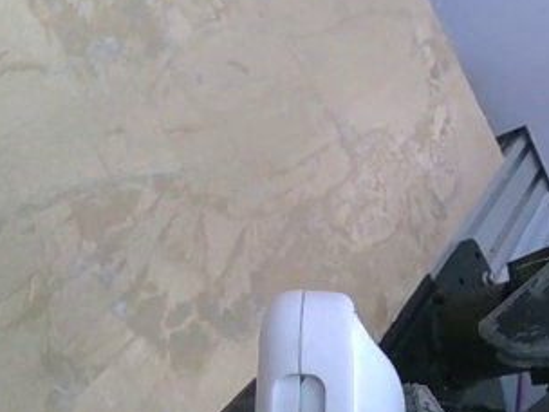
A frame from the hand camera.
Q: What distance is the spot at (400, 208) from the camera at? Answer in inches. Just the number.
A: 21.7
Q: Under 10 inches from the camera, the spot at (324, 373)? Yes or no?
A: yes
Q: Find the depth of the spot at (470, 365). Answer in inches. Just the number.
A: 19.5
Q: Work out how far the spot at (425, 35) is from the camera's viewpoint. Answer in inches. Just the number.
A: 26.0
Q: Of the spot at (8, 73) and the spot at (465, 320), which one is farther from the camera?
A: spot at (465, 320)
Q: How far back from the lens is the spot at (20, 342)? Answer in inches. Just the number.
A: 12.6
